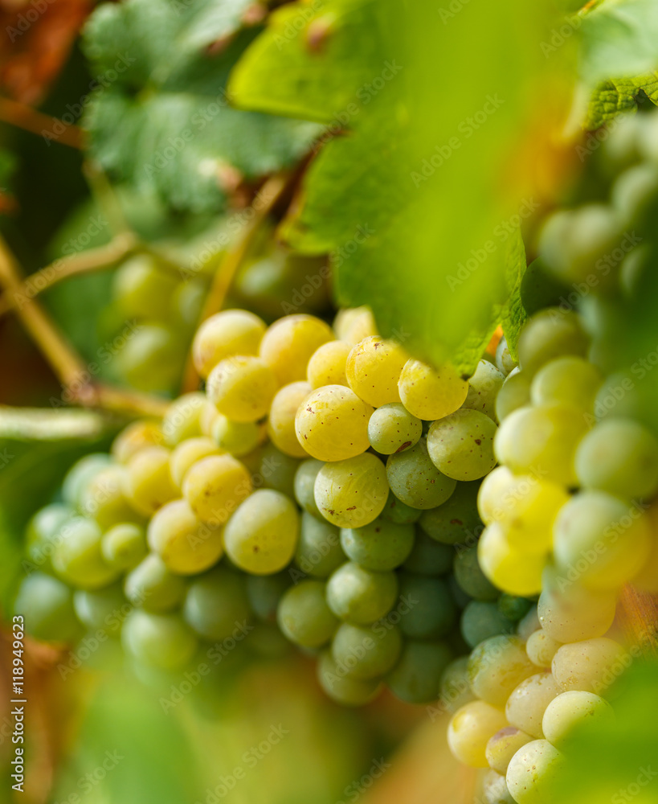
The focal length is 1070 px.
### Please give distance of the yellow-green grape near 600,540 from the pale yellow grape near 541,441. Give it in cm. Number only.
1.8

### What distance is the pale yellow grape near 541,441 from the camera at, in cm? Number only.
16.4

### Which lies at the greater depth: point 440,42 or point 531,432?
point 531,432

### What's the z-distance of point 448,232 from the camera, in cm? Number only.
14.6

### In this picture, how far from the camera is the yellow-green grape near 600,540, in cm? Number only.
15.5

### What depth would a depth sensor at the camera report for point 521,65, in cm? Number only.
14.2

